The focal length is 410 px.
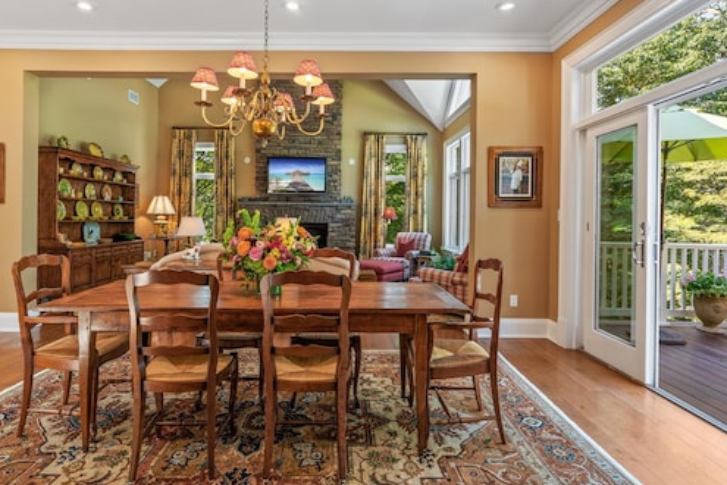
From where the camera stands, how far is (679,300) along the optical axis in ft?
17.0

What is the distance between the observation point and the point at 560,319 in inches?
162

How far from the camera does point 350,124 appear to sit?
825cm

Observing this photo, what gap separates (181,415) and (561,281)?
348cm

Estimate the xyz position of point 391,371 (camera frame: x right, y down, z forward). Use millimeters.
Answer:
(214, 1018, 3358)

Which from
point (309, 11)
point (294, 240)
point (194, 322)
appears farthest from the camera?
point (309, 11)

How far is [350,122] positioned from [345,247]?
2.56m

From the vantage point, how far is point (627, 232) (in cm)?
334

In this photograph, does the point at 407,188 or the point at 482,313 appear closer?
the point at 482,313

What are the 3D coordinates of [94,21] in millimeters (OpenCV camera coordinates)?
(-2565, -2108, 3645)

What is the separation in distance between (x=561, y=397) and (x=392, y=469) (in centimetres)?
149

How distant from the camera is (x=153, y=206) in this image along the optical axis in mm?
7059

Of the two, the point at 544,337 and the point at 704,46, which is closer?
the point at 704,46

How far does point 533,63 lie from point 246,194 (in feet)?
19.0

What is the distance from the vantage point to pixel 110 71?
4008mm

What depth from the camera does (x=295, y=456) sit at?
2.13 metres

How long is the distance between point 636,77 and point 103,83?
6.96m

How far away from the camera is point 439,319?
2.69 meters

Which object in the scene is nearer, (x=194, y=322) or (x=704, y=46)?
(x=194, y=322)

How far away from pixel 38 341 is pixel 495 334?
14.2 feet

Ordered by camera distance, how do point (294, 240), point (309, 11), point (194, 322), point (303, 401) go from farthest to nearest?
point (309, 11) → point (303, 401) → point (294, 240) → point (194, 322)

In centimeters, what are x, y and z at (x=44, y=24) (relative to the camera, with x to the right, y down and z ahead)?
(-311, -213, 370)

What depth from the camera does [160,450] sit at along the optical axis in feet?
7.03
